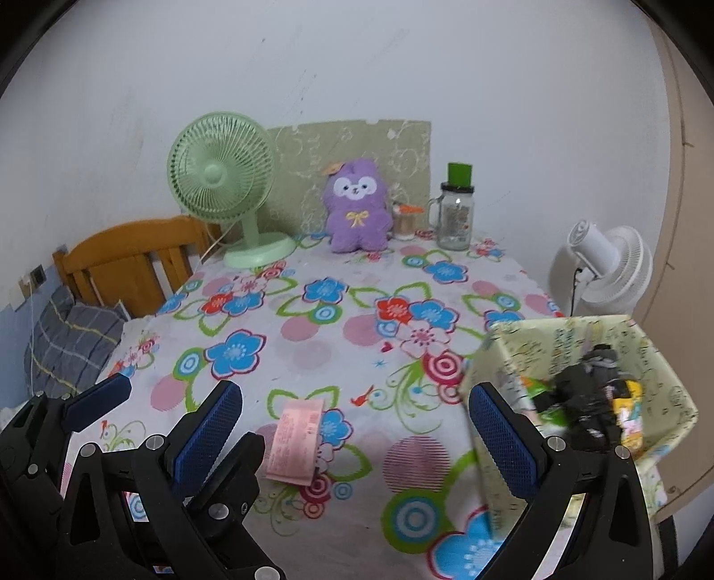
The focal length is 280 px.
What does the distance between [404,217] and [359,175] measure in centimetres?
13.7

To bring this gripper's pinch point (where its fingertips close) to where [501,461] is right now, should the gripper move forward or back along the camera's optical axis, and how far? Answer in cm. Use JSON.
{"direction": "back", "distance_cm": 5.4}

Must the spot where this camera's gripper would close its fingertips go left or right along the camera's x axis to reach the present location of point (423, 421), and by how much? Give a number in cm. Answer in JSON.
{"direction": "right", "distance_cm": 6.4}

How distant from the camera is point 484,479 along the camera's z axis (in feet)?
0.55

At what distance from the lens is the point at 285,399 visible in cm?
27.0

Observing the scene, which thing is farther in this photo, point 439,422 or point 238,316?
point 238,316

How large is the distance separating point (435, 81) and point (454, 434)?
2.288ft

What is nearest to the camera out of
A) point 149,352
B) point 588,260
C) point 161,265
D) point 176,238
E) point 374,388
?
point 374,388

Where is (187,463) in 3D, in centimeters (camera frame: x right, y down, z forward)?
(-5.0, 4.7, 6.1)

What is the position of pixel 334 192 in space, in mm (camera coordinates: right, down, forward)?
(-43, -244, 554)

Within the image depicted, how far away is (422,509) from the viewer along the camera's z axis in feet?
0.55

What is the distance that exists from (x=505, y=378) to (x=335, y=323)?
0.25 metres

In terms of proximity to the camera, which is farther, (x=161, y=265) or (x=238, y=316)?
(x=161, y=265)

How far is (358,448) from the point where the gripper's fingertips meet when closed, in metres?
0.13

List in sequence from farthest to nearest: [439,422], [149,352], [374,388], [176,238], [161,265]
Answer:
[161,265] > [176,238] > [149,352] > [374,388] > [439,422]

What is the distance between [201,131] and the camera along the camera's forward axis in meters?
0.35

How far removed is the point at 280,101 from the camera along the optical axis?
50.3cm

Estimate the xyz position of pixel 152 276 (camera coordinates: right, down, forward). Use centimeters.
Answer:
(-67.5, -9.9, 73.6)

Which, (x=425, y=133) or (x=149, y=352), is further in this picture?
(x=425, y=133)

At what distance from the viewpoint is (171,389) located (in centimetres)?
27.5

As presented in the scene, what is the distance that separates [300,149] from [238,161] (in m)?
0.23

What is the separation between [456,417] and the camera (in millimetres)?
237

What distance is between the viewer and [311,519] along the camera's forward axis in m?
0.17

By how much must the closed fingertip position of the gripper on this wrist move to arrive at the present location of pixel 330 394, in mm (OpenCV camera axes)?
(-26, 54, 144)

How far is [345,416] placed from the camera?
0.819 feet

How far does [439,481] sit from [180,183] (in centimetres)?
59.0

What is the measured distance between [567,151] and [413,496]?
0.88m
